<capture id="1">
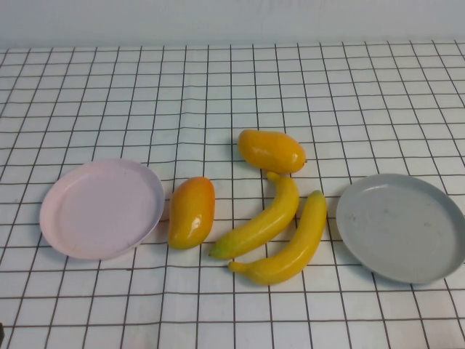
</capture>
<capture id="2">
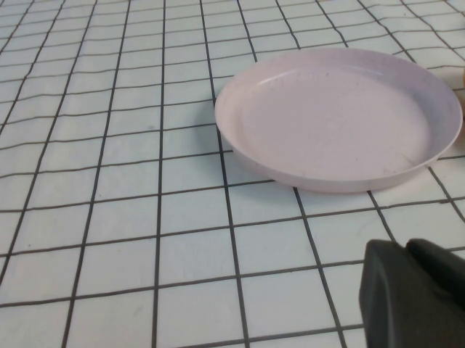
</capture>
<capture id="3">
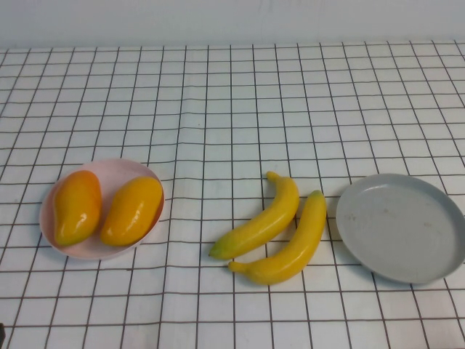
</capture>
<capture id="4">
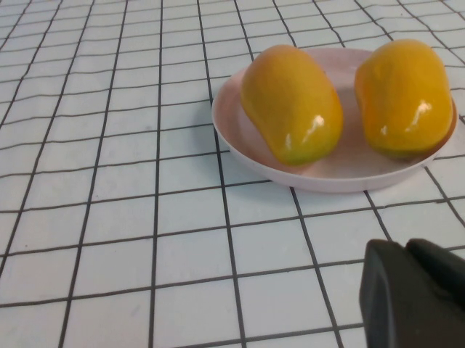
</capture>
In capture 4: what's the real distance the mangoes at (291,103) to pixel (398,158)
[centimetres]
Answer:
8.4
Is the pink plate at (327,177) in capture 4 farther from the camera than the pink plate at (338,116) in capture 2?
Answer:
no
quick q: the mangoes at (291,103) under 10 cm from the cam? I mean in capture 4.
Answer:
no
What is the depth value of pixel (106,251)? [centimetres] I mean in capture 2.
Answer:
28.0
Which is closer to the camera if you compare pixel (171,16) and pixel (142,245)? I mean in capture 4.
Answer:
pixel (142,245)
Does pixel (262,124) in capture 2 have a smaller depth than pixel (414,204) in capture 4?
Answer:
no
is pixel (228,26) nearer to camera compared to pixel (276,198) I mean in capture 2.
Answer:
no
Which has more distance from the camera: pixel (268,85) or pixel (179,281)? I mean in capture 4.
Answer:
pixel (268,85)
